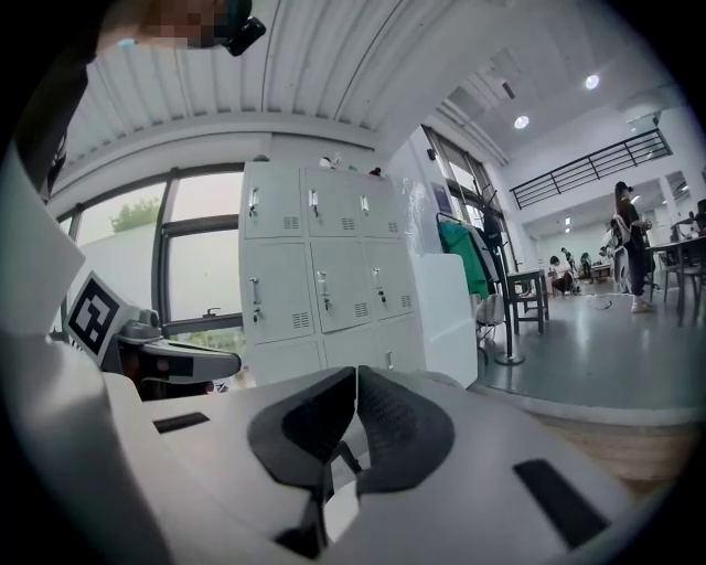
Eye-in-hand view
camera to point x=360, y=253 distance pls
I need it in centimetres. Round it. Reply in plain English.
The camera sees point x=360, y=253 at a depth of 86 cm.
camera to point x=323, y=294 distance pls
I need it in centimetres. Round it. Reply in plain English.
The camera sees point x=323, y=294 at a depth of 75 cm.
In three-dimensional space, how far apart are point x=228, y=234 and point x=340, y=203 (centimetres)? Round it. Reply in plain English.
From point x=228, y=234 to point x=340, y=203 it is 109 cm.
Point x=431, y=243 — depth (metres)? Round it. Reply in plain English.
In camera coordinates, point x=431, y=243 has a depth of 1.24 m.
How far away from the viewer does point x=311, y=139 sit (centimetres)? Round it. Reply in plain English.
Looking through the camera, point x=311, y=139 is about 133 cm away.
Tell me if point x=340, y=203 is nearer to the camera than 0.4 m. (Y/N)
N
